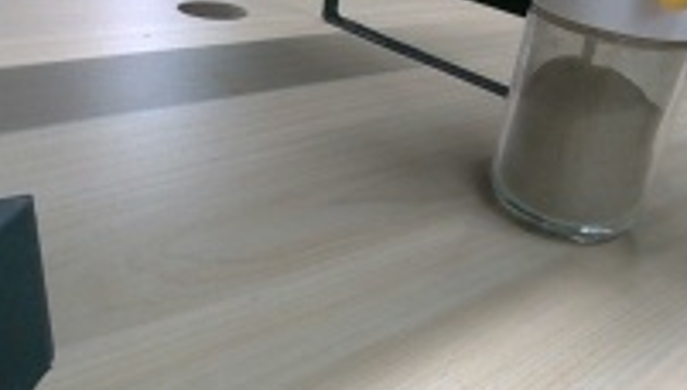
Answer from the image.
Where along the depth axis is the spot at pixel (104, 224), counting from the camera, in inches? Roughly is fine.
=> approximately 10 inches
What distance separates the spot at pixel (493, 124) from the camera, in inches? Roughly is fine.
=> approximately 15 inches
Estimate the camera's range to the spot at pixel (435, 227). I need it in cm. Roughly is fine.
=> approximately 27 centimeters
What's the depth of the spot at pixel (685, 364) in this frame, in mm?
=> approximately 222 millimeters
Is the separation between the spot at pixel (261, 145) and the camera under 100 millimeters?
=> no
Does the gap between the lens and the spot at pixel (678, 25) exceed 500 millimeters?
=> no
